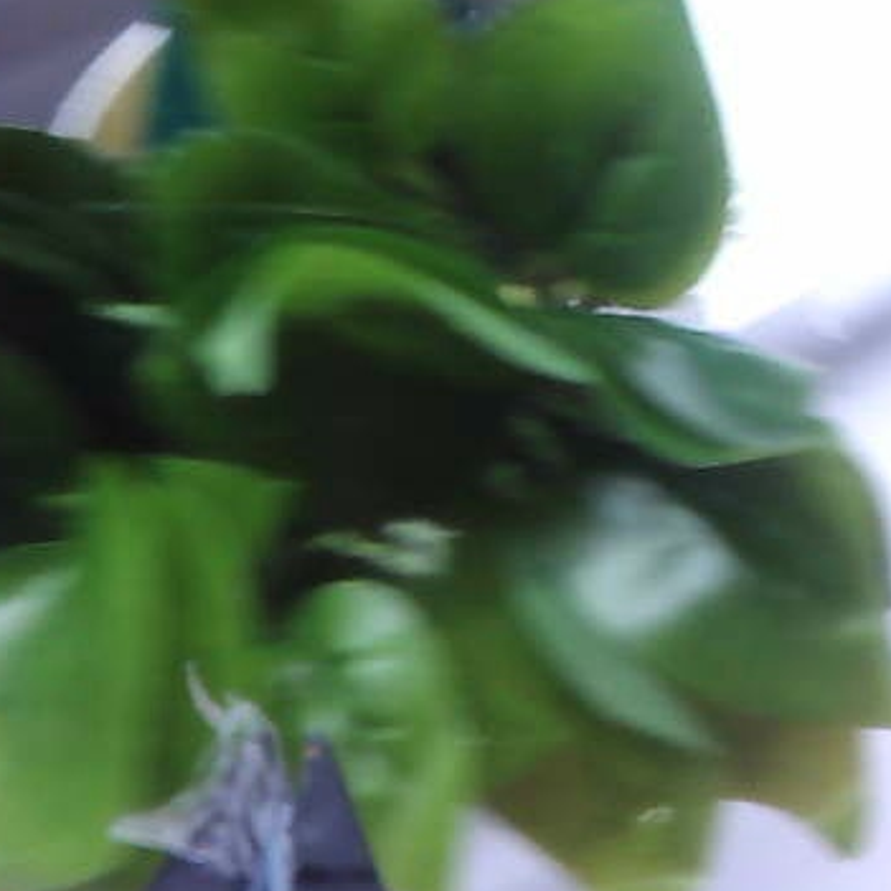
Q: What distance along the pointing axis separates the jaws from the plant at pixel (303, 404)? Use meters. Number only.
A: 0.073
